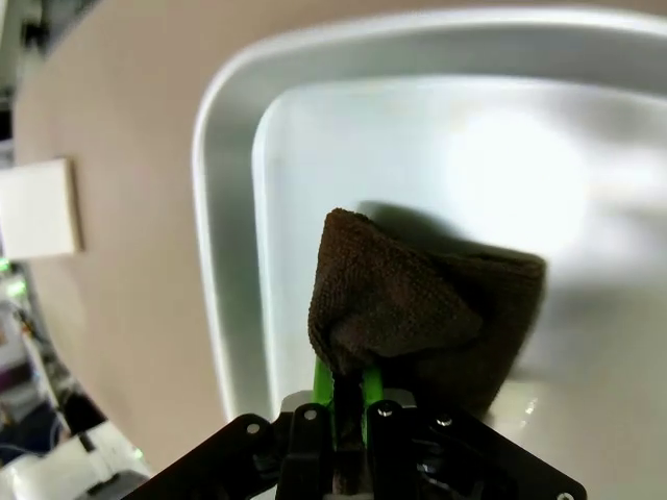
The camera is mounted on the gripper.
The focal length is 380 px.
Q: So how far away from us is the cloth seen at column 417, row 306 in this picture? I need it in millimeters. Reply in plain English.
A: The estimated depth of the cloth seen at column 417, row 306 from the camera is 118 mm.
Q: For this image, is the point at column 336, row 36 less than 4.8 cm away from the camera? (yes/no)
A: no
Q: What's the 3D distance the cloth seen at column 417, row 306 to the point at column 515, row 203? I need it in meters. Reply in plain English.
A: The 3D distance between the cloth seen at column 417, row 306 and the point at column 515, row 203 comes to 0.047 m.
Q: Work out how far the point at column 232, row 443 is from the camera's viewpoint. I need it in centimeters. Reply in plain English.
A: The distance between the lens and the point at column 232, row 443 is 9.0 cm.
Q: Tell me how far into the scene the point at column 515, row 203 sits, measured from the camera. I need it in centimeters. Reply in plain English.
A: The distance between the lens and the point at column 515, row 203 is 11.5 cm.
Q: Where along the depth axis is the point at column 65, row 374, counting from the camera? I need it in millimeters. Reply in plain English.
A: In camera coordinates, the point at column 65, row 374 has a depth of 1848 mm.
